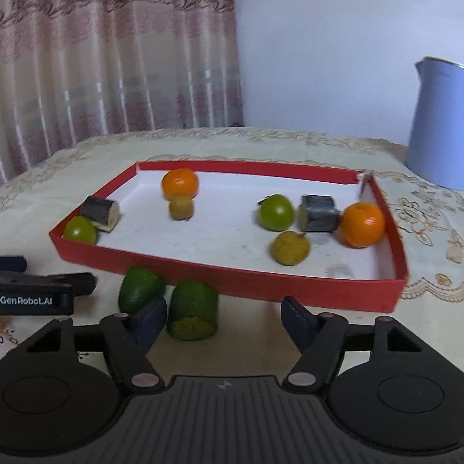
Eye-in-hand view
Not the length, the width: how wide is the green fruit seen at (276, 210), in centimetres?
I'd estimate 3.4 cm.
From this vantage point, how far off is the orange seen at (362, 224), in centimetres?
About 21.4 cm.
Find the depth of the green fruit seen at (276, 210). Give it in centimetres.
I'd estimate 24.9 cm.
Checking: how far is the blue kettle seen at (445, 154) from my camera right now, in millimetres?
Close to 327 mm.
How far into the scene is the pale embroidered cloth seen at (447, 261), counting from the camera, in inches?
About 8.0 in from the camera.
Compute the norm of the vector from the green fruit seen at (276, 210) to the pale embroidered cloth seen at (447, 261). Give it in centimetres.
About 19.3 cm.
